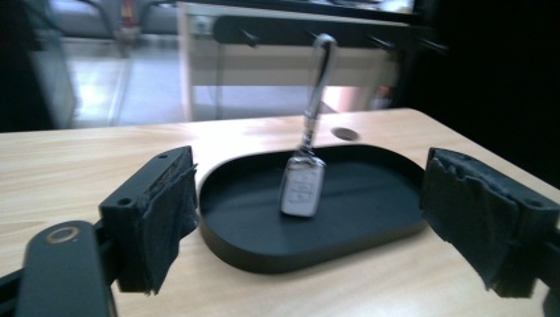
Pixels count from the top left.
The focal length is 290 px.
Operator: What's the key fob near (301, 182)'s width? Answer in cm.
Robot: 4.1 cm
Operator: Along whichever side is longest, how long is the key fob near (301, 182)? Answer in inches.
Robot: 2.5 in
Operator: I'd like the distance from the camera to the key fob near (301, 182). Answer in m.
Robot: 0.301 m
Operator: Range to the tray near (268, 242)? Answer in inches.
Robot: 11.1 in
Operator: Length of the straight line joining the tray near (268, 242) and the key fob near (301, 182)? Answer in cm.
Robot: 6.9 cm
